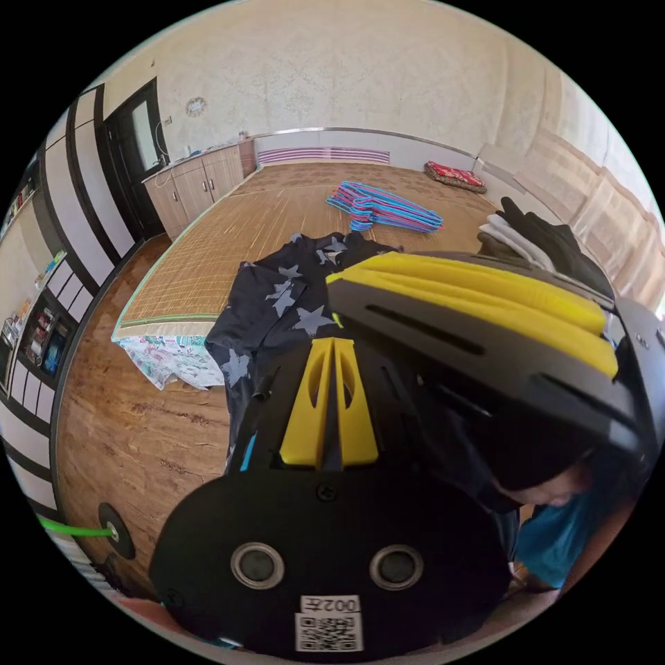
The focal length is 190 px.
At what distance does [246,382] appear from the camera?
39.1 centimetres

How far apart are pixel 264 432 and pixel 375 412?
0.044 m

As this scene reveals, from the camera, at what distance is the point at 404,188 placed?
44.70 inches

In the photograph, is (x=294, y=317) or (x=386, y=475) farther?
(x=294, y=317)

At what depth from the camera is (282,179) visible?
1214mm

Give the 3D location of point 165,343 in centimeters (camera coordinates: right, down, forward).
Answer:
(-49.1, 1.6, 43.6)

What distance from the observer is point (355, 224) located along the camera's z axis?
663 mm

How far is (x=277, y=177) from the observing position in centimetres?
124.7

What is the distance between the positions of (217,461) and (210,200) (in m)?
2.335

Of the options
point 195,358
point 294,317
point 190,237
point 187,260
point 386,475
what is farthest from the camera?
point 190,237

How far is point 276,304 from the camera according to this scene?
0.434 meters

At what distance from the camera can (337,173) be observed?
1290 millimetres

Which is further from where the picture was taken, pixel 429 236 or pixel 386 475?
pixel 429 236

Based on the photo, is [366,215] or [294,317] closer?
[294,317]

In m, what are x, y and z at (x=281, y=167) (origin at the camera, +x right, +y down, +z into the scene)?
(-0.548, -1.746, 1.502)

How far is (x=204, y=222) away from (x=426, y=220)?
109.2cm

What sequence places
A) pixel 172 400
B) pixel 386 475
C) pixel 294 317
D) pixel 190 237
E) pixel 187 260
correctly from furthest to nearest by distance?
pixel 172 400 > pixel 190 237 > pixel 187 260 > pixel 294 317 > pixel 386 475

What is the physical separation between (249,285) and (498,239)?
0.638 m

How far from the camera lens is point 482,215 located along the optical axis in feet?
3.314

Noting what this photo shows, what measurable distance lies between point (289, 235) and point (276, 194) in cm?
62.4

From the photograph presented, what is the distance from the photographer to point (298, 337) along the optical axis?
399 millimetres

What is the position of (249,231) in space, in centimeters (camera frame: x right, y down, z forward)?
(-35.8, -44.7, 69.5)

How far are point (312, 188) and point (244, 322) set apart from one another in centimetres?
109.2
